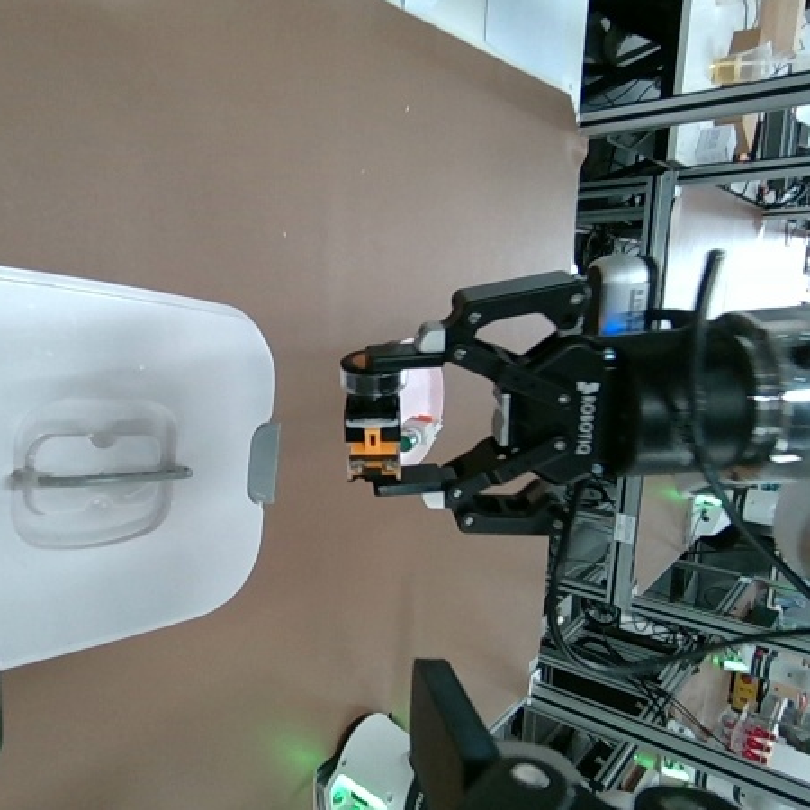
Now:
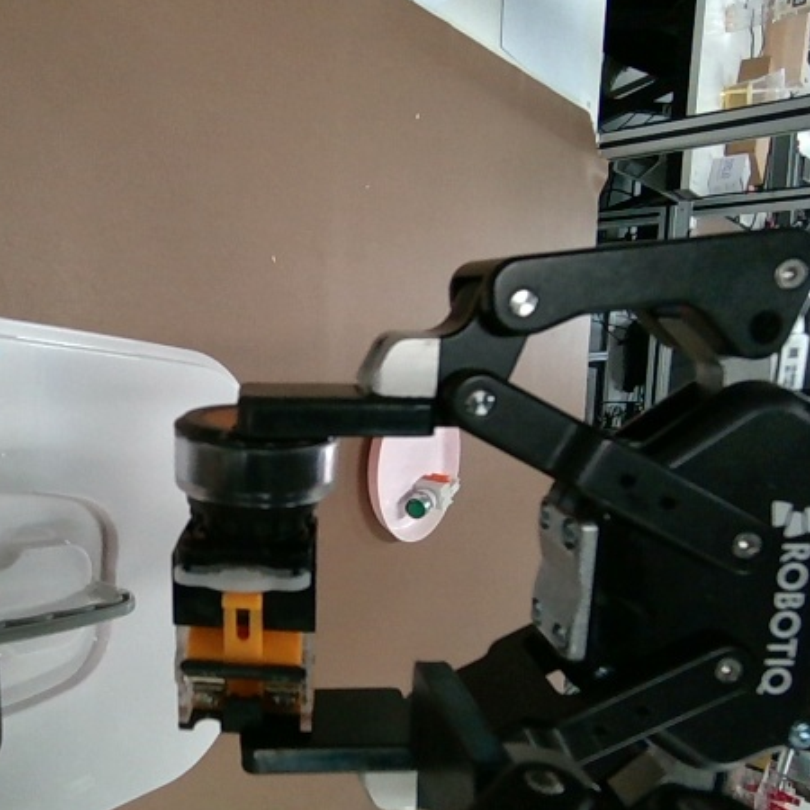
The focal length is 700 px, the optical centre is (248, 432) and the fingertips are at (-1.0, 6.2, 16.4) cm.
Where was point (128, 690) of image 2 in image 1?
[179, 541]
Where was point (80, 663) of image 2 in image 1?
[153, 517]
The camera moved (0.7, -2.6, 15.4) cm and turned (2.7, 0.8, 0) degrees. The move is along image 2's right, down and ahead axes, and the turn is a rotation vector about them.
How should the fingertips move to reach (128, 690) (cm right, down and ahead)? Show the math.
In image 1: (179, 541)
Lens distortion: small
Corrected for the turn = (179, 541) rotated by (-2.7, -0.8, 0) degrees = (168, 575)
Parallax in y = 575 - 690 = -115 px
Pixels from centre = 575 - 432 = 143 px
Depth = (focal length × move down - pixels from centre × move ahead) / parallax = (700 × (-2.6) - 143 × 15.4) / (-115) = (-1820 - 2202.2) / (-115) = -4022.2 / (-115) = 35.0 cm
Right of the camera = (x - centre x) × depth / focal length = (128 - 248) × 35.0 / 700 = -6.0 cm
Down from the camera = (y - centre y) × depth / focal length = (690 - 432) × 35.0 / 700 = 12.9 cm
Offset = (right, down, depth) - fingertips = (-6.0, 12.9, 35.0) - (-1.0, 6.2, 16.4) = (-5.0, 6.7, 18.6) cm
Between the fingers? no
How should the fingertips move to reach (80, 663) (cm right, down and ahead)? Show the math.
In image 1: (153, 517)
Lens distortion: small
Corrected for the turn = (153, 517) rotated by (-2.7, -0.8, 0) degrees = (142, 551)
Parallax in y = 551 - 663 = -112 px
Pixels from centre = 551 - 432 = 119 px
Depth = (focal length × move down - pixels from centre × move ahead) / parallax = (700 × (-2.6) - 119 × 15.4) / (-112) = (-1820 - 1832.6) / (-112) = -3652.6 / (-112) = 32.6 cm
Right of the camera = (x - centre x) × depth / focal length = (80 - 248) × 32.6 / 700 = -7.8 cm
Down from the camera = (y - centre y) × depth / focal length = (663 - 432) × 32.6 / 700 = 10.8 cm
Offset = (right, down, depth) - fingertips = (-7.8, 10.8, 32.6) - (-1.0, 6.2, 16.4) = (-6.8, 4.6, 16.2) cm
Between the fingers? no
